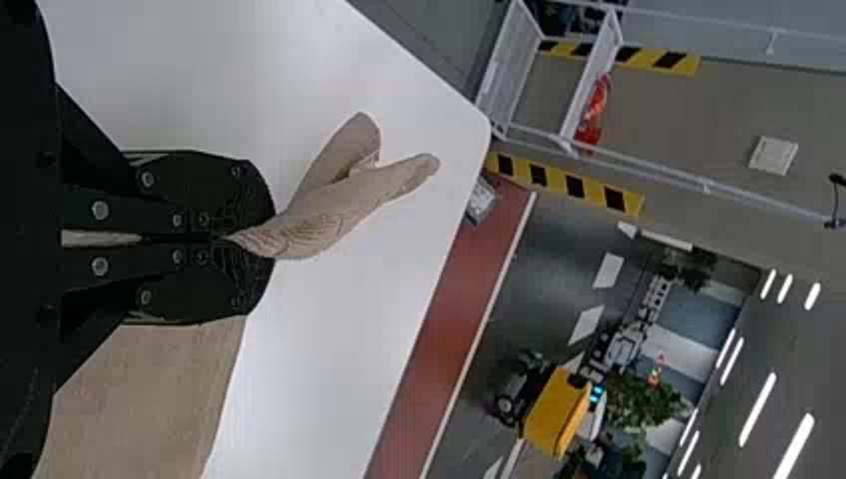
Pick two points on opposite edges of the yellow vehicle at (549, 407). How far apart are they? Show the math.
Actual size ~ 79.5 cm
Endpoints: (509, 384), (580, 425)
Apparent size = sqrt((580 - 509)**2 + (425 - 384)**2) = 82 px
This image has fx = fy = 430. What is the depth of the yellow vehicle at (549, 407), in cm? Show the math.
Distance from the camera = focal length * actual size / apparent size = 430 * 79.5 / 82 = 416.9 cm
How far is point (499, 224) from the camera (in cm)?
295.0
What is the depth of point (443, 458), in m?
3.750
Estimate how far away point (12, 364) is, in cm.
11.3
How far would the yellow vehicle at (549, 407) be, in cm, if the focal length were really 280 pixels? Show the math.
Distance from the camera = focal length * actual size / apparent size = 280 * 79.5 / 82 = 271.5 cm
